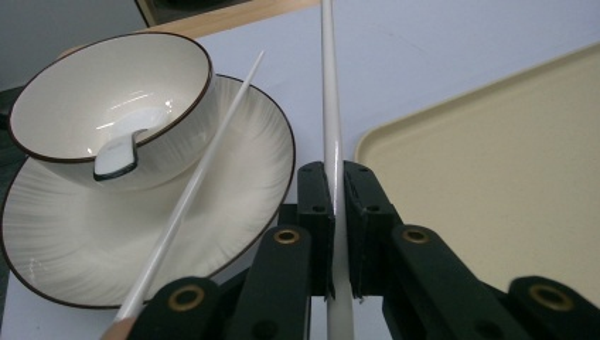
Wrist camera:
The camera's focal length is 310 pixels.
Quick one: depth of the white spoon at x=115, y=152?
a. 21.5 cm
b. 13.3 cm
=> b. 13.3 cm
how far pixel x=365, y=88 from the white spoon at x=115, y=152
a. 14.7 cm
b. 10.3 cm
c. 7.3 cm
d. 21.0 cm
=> d. 21.0 cm
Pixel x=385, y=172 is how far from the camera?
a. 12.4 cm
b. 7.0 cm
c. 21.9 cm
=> c. 21.9 cm
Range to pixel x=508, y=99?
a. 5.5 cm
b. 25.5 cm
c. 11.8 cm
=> b. 25.5 cm
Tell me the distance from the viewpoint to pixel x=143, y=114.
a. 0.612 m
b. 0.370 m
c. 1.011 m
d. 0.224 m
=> d. 0.224 m
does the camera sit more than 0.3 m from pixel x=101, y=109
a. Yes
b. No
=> b. No
